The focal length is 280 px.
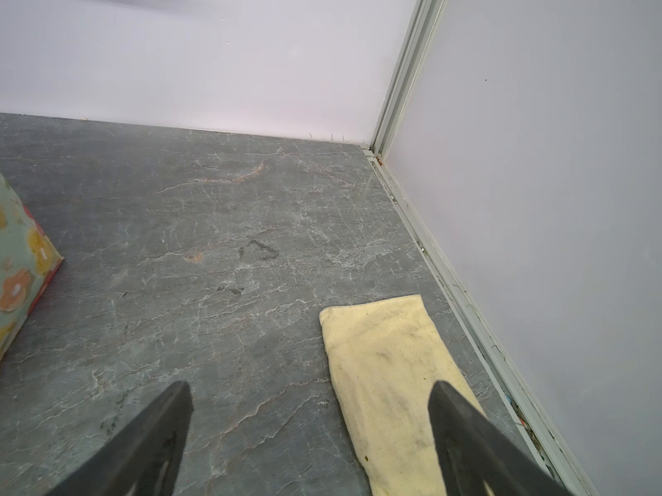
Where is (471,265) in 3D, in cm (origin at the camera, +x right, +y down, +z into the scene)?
(21.2, 2.5, 44.6)

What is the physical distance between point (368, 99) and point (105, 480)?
0.650m

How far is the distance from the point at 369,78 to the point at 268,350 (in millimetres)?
528

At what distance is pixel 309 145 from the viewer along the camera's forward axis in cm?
56.0

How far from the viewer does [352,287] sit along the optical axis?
347 millimetres

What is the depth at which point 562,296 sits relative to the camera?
0.332 meters

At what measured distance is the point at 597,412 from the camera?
1.008 feet

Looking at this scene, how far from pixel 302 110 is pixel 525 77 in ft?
1.232

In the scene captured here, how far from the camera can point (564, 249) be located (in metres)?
0.329

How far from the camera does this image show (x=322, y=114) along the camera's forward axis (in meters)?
0.589

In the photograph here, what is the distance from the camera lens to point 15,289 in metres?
0.196

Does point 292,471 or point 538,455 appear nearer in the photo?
point 292,471

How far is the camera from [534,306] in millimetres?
361

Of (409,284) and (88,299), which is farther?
(409,284)

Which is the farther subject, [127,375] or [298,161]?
[298,161]

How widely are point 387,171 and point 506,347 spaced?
39.4 centimetres

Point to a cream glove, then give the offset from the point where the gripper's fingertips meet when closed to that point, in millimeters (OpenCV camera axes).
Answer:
[380, 364], offset (57, 60, 188)

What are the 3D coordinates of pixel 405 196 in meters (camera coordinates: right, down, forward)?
(0.153, -0.102, 0.591)
